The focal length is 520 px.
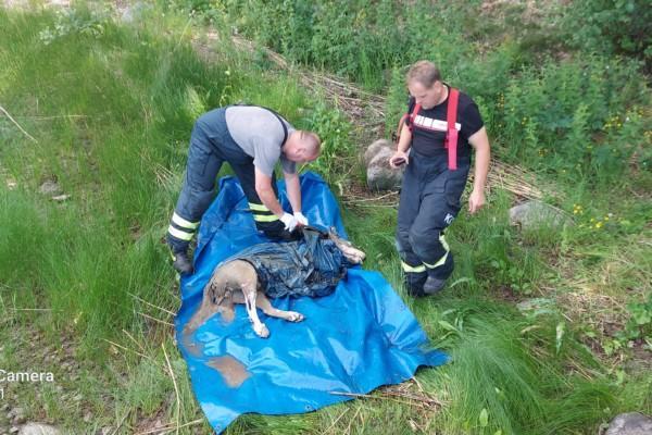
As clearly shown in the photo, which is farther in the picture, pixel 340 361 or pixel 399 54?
pixel 399 54

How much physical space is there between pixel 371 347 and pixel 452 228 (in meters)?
1.39

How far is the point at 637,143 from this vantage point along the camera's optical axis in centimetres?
441

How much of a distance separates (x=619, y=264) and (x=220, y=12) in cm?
558

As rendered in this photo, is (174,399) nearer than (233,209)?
Yes

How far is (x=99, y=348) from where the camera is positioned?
3295 millimetres

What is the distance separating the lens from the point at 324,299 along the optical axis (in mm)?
3818

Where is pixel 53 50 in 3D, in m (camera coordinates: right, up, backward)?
(-3.17, 1.94, -6.06)

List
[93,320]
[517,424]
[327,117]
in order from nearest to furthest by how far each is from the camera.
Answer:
[517,424], [93,320], [327,117]

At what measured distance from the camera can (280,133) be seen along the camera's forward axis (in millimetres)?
3461

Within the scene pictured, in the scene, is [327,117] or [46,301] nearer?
[46,301]

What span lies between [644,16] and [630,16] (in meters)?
0.13

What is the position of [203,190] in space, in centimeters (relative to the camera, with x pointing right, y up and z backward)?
(-91, 20, -388)

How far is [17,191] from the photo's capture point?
4160 mm

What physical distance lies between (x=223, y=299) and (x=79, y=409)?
1111 mm

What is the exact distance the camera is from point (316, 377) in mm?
3150

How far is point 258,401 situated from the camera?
3.03m

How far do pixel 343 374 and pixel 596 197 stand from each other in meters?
2.75

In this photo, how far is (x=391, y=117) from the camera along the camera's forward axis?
5.22m

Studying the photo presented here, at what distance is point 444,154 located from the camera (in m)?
3.31

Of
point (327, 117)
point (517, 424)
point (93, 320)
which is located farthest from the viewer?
point (327, 117)

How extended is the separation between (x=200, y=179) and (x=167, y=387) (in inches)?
59.1

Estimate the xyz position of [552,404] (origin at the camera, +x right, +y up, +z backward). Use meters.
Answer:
(1.23, -1.01, -2.82)
